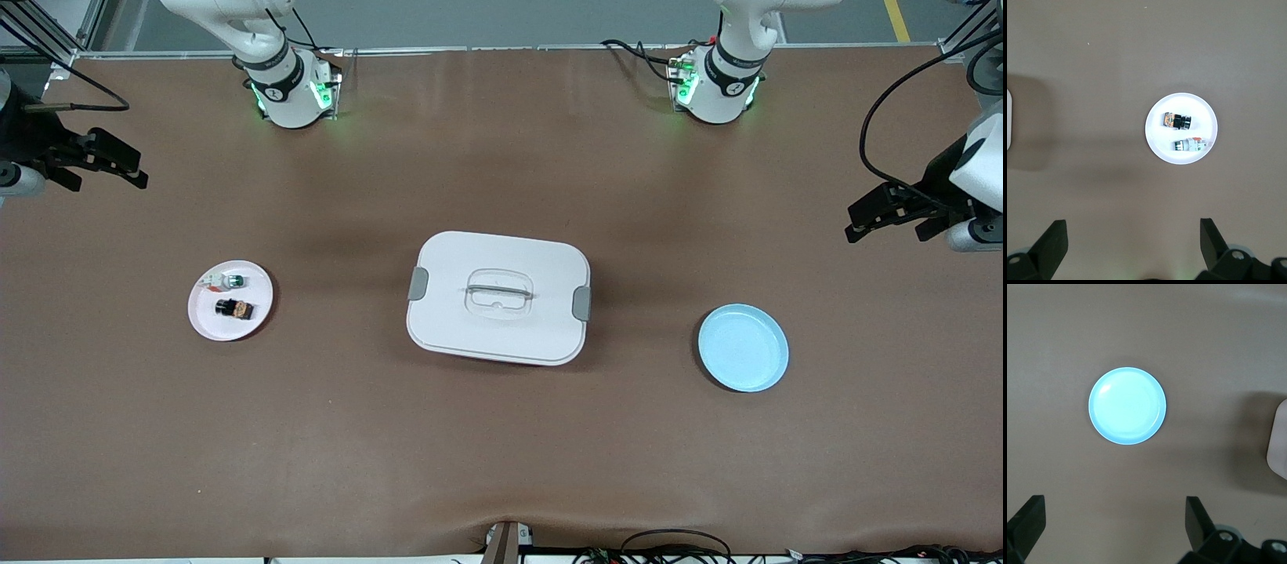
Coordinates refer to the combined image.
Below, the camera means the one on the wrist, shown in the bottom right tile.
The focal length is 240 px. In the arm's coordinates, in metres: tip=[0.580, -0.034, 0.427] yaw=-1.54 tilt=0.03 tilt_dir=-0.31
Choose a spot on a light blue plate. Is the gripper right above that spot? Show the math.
Light blue plate: at (1127, 406)
Going straight down, the gripper lands at: (1124, 434)
Offset right in the picture ≈ 0.008 m
Offset up in the picture ≈ 0.070 m
Picture right, in the arm's axes = (cos(yaw), sin(yaw)) = (cos(-1.54), sin(-1.54)) = (0.031, -1.000)
Picture up, in the arm's axes = (-sin(yaw), cos(yaw)) = (1.000, 0.031)
Move = offset right · picture right + offset up · picture up = 0.008 · (0.031, -1.000) + 0.070 · (1.000, 0.031) = (0.070, -0.006) m
New position = tip + move = (0.580, -0.034) + (0.070, -0.006) = (0.650, -0.040) m
Length of the move = √(0.070² + (-0.006)²) = 0.070 m
Lined up (within 0.02 m)? 0.070 ≥ 0.02, so no
